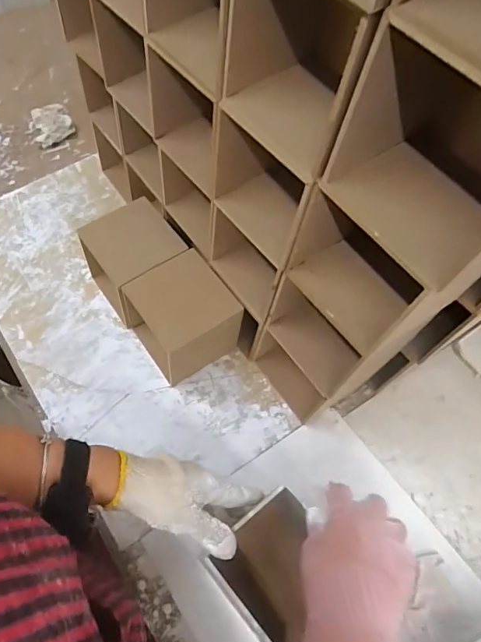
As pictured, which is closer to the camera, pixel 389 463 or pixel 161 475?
pixel 161 475

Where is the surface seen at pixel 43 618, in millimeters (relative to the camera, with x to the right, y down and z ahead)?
(-103, 155, 206)

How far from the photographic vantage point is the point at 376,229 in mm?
314

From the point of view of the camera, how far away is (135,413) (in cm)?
56.6

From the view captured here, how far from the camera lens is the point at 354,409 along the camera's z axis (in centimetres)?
61.8

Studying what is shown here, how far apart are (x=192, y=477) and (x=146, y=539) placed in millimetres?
156

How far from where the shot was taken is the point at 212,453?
556 mm

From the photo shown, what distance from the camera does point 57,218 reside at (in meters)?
0.716

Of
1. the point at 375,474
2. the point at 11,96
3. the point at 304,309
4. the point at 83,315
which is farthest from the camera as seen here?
the point at 11,96

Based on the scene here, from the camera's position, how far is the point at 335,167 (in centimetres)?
31.8

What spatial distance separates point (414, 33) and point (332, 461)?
0.466 meters

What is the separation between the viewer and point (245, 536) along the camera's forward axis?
0.480m

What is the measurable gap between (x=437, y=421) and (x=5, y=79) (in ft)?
3.345

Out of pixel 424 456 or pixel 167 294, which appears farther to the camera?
pixel 424 456

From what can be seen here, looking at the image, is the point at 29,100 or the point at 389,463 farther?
the point at 29,100

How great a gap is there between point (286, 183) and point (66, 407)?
0.391m

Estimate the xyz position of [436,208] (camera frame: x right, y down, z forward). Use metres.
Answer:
(0.127, -0.074, 0.326)

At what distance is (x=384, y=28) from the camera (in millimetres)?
240

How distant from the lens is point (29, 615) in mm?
199

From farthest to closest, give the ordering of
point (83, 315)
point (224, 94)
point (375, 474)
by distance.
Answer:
point (83, 315) > point (375, 474) > point (224, 94)

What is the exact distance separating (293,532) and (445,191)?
0.360 metres

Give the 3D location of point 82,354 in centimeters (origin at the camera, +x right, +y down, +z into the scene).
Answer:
(-23.0, 5.1, 59.6)

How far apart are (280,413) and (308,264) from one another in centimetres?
24.0
